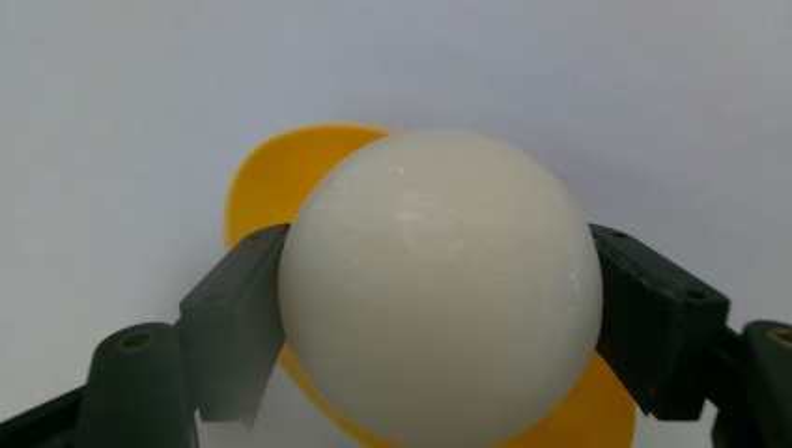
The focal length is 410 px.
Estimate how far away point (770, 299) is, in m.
0.151
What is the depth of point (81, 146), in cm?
20.1
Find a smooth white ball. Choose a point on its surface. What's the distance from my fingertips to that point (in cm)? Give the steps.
Where the fingertips would meet: at (427, 247), depth ≈ 11.2 cm
Smooth white ball: at (441, 282), depth ≈ 7.0 cm
Forward = object depth − fingertip depth = 7.0 − 11.2 = -4.2 cm
Right of the fingertips ≈ -0.1 cm
Down from the fingertips ≈ 0.4 cm
Distance = √(forward² + right² + down²) = √((-4.2)² + (-0.1)² + 0.4²) = 4.2 cm
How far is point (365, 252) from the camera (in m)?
0.073
